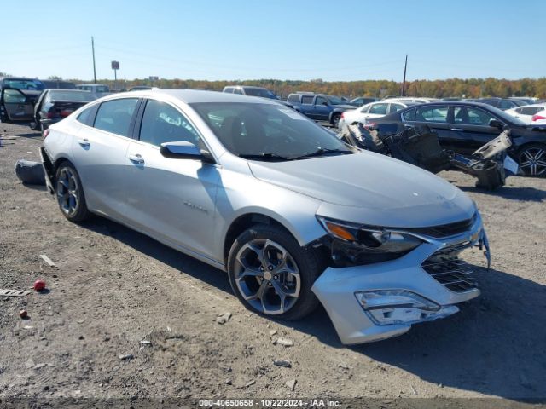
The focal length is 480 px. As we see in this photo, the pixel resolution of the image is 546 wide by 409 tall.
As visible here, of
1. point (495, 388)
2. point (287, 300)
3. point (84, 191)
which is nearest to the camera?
point (495, 388)

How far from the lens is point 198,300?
3873 mm

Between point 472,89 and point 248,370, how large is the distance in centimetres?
7385

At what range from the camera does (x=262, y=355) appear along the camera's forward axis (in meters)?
3.13

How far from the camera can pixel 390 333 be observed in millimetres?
2992

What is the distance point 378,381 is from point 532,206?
5.85 m

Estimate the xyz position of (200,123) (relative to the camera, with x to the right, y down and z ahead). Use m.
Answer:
(-0.63, -0.71, 4.14)

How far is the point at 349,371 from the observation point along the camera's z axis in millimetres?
2969

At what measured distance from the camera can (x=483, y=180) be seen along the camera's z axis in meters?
8.45

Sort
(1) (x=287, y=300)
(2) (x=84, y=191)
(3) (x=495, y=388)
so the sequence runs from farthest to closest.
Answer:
(2) (x=84, y=191) → (1) (x=287, y=300) → (3) (x=495, y=388)

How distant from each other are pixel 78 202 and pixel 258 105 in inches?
92.6

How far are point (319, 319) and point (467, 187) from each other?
639 centimetres

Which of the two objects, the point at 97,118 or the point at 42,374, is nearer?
the point at 42,374

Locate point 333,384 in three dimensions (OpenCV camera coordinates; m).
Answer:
(0.36, 1.08, 2.84)

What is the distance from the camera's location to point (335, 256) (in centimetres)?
314

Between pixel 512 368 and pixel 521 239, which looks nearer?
pixel 512 368

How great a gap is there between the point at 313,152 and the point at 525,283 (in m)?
2.29

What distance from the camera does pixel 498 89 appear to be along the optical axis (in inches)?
2576

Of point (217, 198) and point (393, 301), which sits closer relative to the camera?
point (393, 301)

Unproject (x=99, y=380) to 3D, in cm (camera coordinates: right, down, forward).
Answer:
(-103, 104, 282)

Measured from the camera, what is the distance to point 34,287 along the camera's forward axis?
3963 mm

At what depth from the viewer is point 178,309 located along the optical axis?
12.2 ft

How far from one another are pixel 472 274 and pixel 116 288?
3.19 meters
